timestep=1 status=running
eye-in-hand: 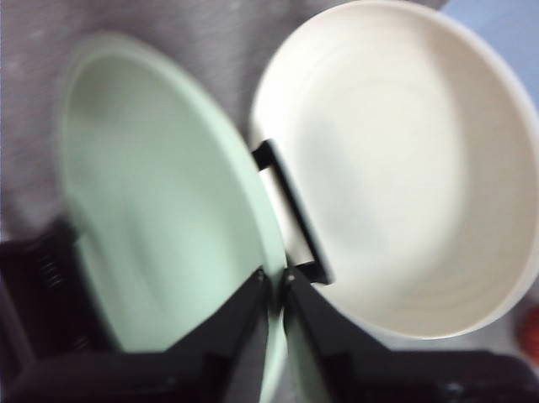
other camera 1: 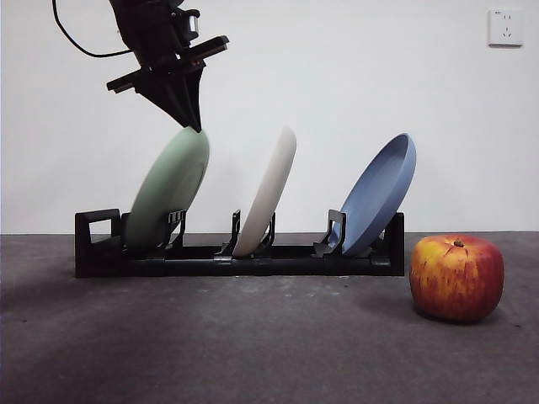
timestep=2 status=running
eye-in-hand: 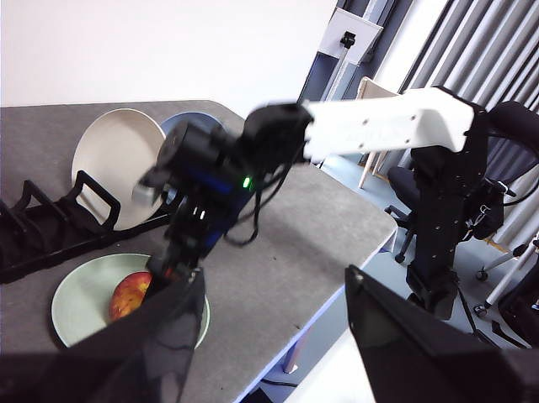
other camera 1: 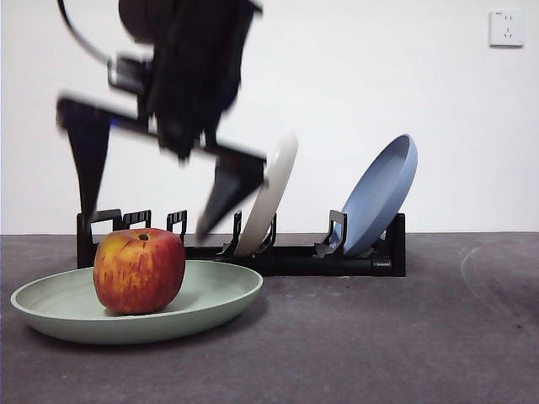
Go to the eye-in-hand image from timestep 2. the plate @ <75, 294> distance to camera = 20.1in
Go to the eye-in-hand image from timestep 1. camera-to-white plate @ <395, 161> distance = 9.5in
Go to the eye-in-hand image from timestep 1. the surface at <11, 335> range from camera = 8.9in
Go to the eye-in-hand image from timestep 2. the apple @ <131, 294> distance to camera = 20.1in
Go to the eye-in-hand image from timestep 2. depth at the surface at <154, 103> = 45.9in
